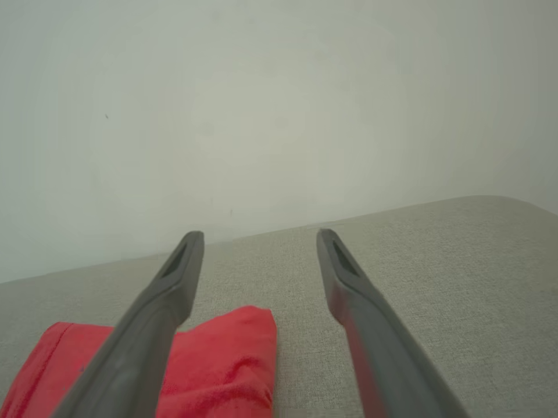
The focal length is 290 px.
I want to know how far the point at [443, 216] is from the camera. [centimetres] 41.0 cm
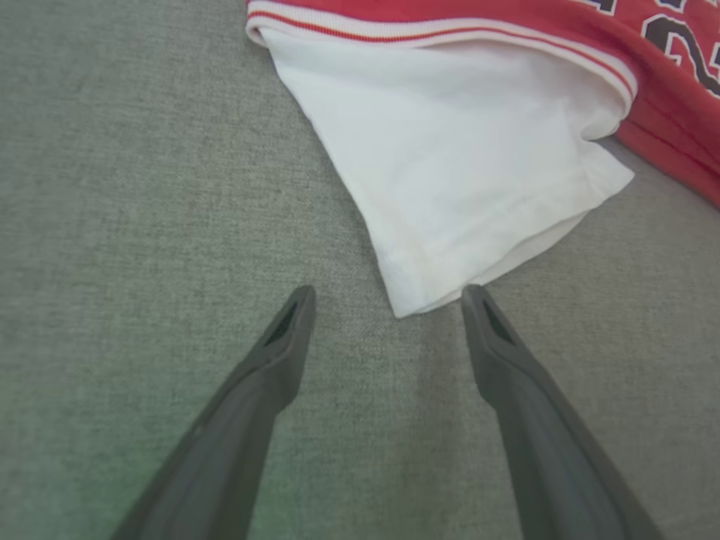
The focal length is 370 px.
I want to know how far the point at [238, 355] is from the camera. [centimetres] 9.5 cm
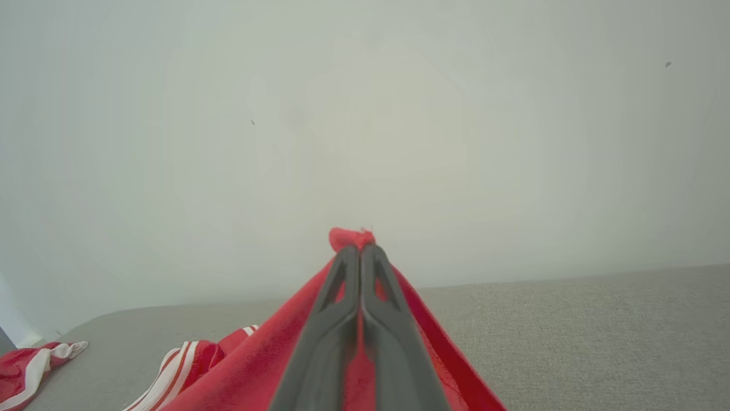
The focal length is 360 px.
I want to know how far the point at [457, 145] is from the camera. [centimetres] 53.2 cm
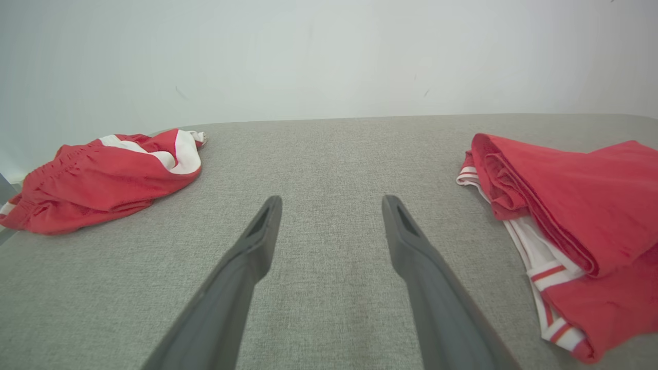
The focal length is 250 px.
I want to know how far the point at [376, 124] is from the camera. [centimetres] 40.2 cm
